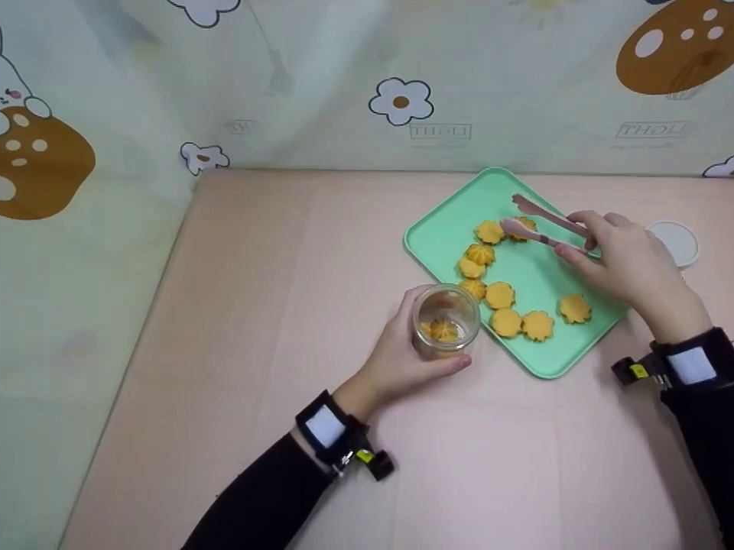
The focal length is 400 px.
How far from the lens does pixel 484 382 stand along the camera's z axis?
0.52 metres

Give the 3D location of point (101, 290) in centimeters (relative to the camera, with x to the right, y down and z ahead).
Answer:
(-37.4, 2.2, 59.7)

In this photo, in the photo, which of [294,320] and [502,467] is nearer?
[502,467]

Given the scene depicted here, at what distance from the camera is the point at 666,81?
44.5 centimetres

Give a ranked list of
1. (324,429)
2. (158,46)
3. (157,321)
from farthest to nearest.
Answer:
(157,321) > (158,46) > (324,429)

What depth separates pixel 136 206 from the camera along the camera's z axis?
620mm

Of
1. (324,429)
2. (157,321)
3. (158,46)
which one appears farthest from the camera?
(157,321)

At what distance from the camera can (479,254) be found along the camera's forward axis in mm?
576

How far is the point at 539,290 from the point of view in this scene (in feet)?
1.82

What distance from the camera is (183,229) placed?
0.70m

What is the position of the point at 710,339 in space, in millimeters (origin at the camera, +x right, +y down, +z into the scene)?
(345, 64, 375)

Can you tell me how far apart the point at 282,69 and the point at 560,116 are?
0.38 meters

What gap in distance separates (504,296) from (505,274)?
4.3 cm

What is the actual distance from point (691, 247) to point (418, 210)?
1.312 ft

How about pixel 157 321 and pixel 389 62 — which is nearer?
pixel 389 62

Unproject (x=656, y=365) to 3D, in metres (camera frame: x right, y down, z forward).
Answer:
(0.315, 0.098, 0.411)

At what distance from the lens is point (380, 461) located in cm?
47.6

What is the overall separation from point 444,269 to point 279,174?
35.3cm

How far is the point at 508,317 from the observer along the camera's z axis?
53.6 cm

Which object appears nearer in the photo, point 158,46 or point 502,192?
point 158,46

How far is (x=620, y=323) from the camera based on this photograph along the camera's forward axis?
1.702ft

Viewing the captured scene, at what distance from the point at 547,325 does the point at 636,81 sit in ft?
1.04

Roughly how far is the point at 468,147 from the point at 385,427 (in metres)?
0.43
